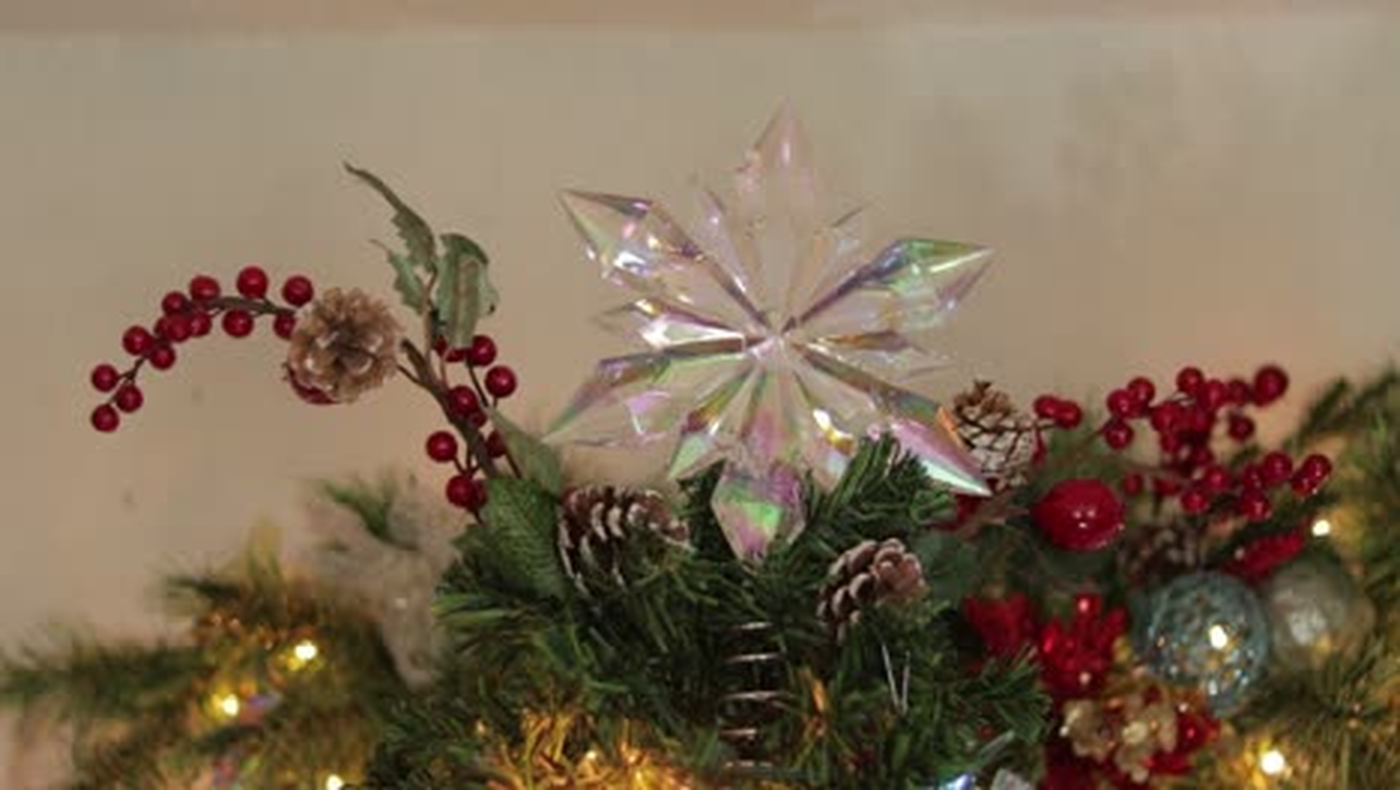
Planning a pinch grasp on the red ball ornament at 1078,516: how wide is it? About 38 millimetres
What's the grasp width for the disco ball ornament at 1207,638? About 57 millimetres
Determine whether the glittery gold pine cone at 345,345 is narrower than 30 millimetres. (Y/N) N
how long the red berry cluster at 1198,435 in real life About 137 millimetres
